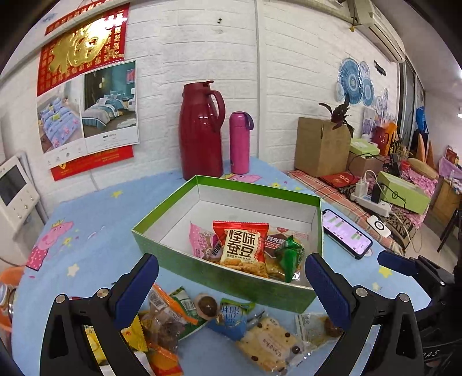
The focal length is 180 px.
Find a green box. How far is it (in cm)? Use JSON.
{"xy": [204, 200], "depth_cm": 43.5}
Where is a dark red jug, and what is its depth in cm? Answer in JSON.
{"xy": [199, 127], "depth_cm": 46.2}
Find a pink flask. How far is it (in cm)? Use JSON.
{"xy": [241, 123], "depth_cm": 48.4}
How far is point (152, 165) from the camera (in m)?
0.573
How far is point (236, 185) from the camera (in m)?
0.378
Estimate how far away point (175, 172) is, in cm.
60.5
